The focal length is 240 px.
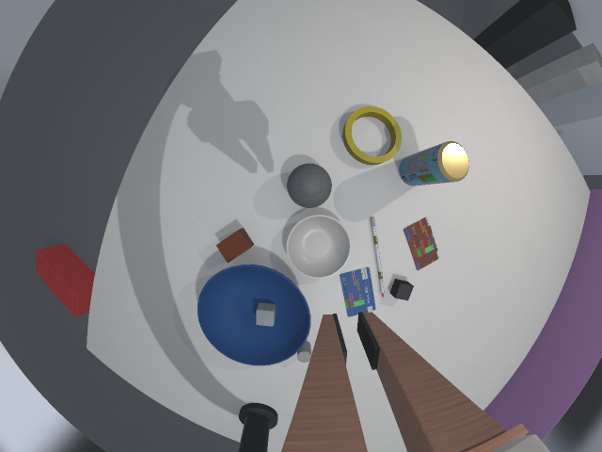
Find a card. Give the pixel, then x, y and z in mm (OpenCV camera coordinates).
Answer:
[357, 291], at (100, 115, 410)

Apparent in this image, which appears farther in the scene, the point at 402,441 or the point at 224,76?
the point at 402,441

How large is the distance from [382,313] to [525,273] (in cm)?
41.0

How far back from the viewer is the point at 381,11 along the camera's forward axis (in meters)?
0.352

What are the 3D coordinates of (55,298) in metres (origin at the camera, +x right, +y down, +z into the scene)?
(-2.255, 0.671, 1.351)

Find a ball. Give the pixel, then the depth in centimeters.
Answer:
(308,185), 32.5 centimeters

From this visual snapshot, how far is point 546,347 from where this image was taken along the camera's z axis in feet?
1.271

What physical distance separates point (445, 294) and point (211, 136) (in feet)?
1.742

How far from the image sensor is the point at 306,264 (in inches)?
15.51

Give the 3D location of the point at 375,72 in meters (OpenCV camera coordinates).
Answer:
(0.137, -0.281, 0.370)

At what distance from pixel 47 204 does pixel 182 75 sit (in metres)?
2.139

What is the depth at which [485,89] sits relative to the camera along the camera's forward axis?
0.370 meters

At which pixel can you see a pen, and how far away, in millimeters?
(377, 256), 398 millimeters

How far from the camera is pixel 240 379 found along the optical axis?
43.0 cm

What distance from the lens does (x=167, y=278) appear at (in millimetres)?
406

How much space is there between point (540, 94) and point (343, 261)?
75.62 inches

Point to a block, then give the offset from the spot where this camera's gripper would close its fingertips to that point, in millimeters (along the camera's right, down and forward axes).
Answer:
(235, 245), offset (-129, -29, 225)

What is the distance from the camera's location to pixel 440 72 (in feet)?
1.207

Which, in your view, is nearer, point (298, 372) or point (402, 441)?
point (298, 372)

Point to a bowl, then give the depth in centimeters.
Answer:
(319, 247), 39.8 centimeters

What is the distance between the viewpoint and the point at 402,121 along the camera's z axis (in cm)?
38.0

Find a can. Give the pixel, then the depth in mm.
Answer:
(435, 165), 267 mm
